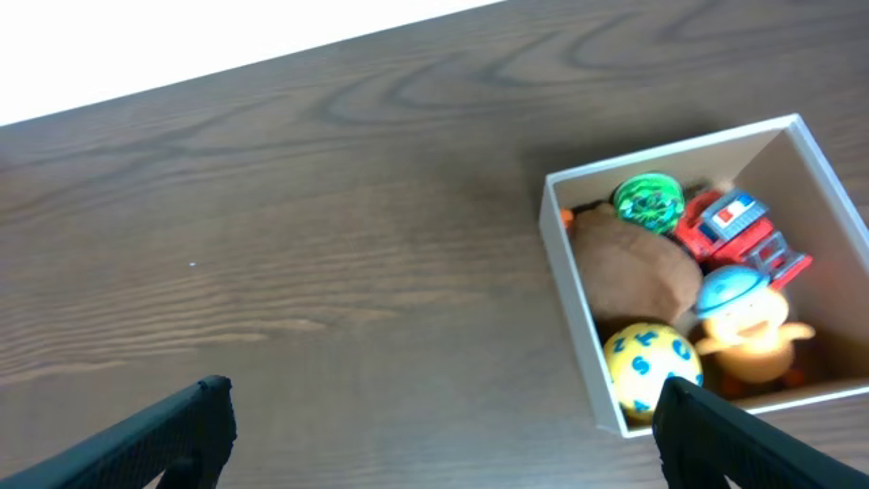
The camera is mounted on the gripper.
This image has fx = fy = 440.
- fingertips to the green round toy located at (649, 198), forward component along the tool axis only? [inches]
- 10 inches
- The green round toy located at (649, 198) sits on which side of the fingers, left or right?
- right
